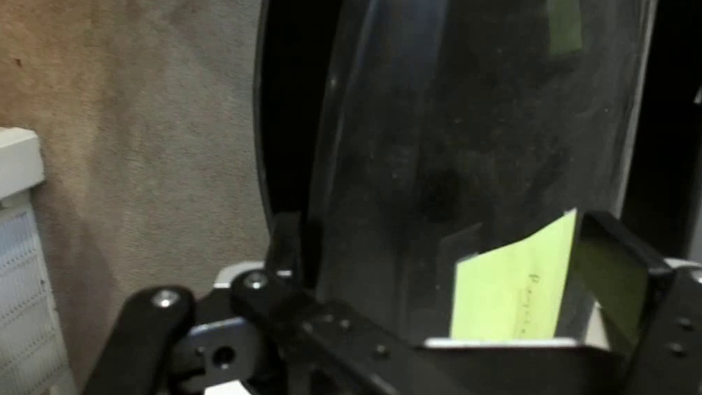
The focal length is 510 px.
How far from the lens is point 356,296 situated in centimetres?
15.4

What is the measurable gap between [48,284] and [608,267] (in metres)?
1.56

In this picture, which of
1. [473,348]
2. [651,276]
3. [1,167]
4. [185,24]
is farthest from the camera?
[1,167]

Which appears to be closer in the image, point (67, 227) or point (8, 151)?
point (8, 151)

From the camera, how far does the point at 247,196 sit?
1143 mm

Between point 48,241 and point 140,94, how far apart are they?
1.756 ft

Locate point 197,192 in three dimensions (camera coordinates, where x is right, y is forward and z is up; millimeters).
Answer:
(-353, 1175, 11)

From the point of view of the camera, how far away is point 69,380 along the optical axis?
1.52 metres

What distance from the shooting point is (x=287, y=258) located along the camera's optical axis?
12.8cm

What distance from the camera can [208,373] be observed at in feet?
0.37

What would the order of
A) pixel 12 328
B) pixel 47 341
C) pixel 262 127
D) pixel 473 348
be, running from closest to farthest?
pixel 473 348 → pixel 262 127 → pixel 12 328 → pixel 47 341

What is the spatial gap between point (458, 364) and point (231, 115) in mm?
1046

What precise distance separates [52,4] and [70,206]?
488 mm

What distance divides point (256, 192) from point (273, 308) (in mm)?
1047

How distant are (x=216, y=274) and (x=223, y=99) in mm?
434

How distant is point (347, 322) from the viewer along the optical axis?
9.4cm

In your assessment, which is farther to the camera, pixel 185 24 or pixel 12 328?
pixel 12 328

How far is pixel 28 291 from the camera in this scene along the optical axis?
4.403 ft

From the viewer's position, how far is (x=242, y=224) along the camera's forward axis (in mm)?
1174

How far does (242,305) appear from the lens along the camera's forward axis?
0.11m

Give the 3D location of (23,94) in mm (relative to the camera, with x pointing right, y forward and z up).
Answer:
(-776, 1205, 245)

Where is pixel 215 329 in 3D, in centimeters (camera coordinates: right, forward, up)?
(-2.9, 11.0, -2.8)
